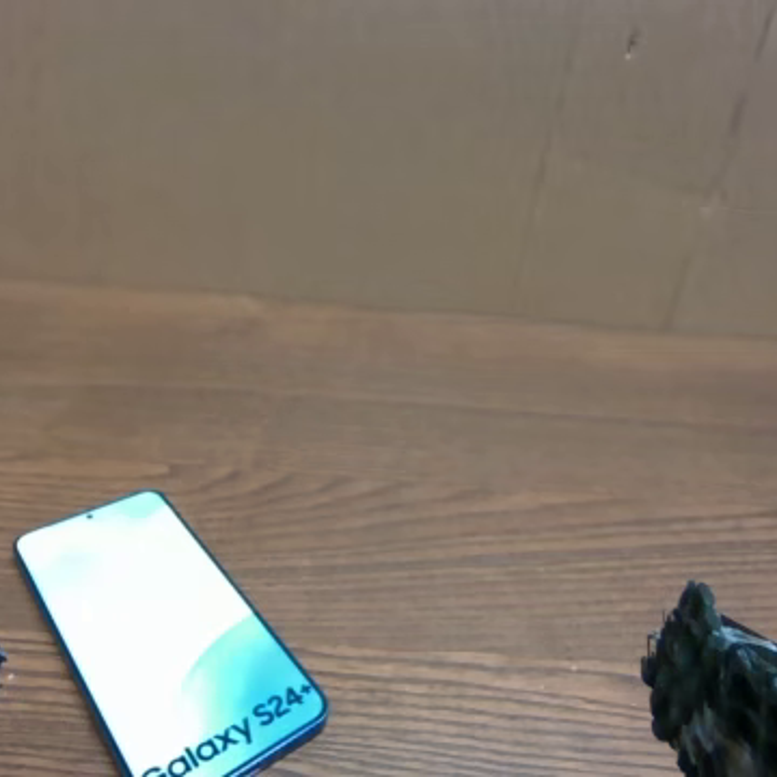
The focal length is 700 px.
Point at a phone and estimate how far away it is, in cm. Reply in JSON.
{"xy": [210, 702], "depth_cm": 26.3}
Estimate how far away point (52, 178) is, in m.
0.573
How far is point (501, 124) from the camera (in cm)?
55.4
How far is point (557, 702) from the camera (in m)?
0.286
